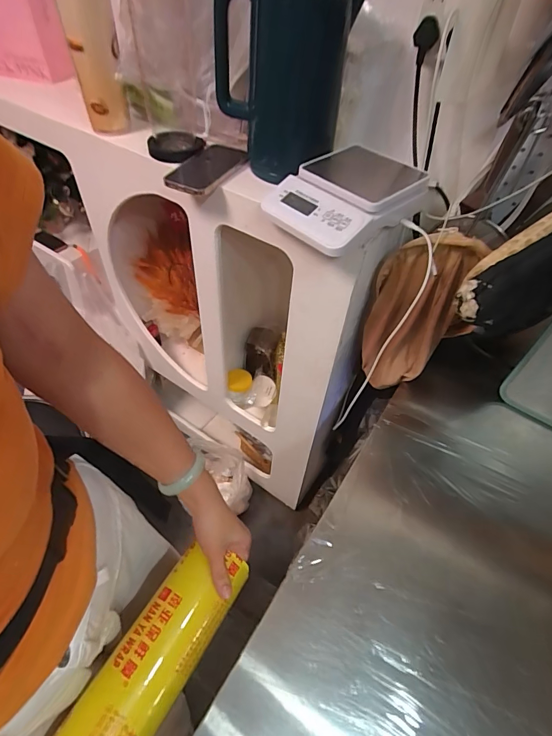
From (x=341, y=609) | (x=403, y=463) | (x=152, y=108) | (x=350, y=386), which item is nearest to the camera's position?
(x=341, y=609)

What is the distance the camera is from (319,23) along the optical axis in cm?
53.7

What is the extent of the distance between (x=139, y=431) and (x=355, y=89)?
25.96 inches

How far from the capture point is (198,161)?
734 mm

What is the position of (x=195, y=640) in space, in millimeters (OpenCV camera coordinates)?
(-94, 318, 457)

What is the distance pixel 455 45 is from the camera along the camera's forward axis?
1.664ft

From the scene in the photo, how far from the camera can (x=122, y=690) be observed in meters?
0.41

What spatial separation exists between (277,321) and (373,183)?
0.51m

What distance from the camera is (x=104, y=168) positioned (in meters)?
0.77

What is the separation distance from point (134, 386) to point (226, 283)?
663mm

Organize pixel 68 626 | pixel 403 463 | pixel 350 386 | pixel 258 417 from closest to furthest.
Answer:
pixel 68 626 < pixel 403 463 < pixel 350 386 < pixel 258 417

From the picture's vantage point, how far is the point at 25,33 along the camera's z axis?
910 mm

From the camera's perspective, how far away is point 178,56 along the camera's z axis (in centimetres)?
66.8

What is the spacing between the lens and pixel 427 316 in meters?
0.64

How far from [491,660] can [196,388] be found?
1.07 m

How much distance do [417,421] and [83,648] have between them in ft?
1.72

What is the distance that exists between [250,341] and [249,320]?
0.06 meters

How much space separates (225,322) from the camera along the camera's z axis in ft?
3.69

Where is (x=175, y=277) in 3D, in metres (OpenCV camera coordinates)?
(-0.284, -0.257, 1.109)

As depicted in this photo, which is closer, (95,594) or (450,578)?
(95,594)

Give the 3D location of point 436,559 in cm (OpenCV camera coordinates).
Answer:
(45.5, 54.2, 111.0)

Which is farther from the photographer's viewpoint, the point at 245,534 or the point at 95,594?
the point at 245,534

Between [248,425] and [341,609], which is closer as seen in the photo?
[341,609]
